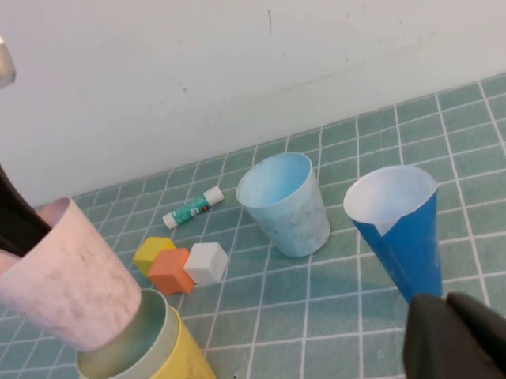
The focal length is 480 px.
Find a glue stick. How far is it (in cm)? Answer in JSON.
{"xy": [193, 206], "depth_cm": 63.4}
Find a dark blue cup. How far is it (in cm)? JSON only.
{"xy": [399, 229], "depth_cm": 29.9}
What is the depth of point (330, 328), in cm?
41.6
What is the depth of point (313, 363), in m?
0.397
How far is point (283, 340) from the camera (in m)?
0.426
